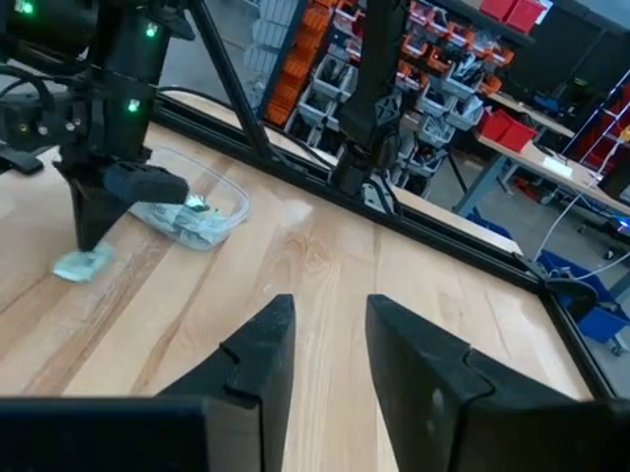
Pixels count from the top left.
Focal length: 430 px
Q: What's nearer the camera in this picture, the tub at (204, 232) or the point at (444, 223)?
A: The tub at (204, 232)
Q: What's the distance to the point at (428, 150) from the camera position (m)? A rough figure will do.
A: 2.24 meters
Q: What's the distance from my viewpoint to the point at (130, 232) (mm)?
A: 415 millimeters
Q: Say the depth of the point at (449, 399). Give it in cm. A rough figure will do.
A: 6 centimeters
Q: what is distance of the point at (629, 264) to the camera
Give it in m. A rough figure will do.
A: 3.05 meters
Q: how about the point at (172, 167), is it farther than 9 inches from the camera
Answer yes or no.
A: Yes
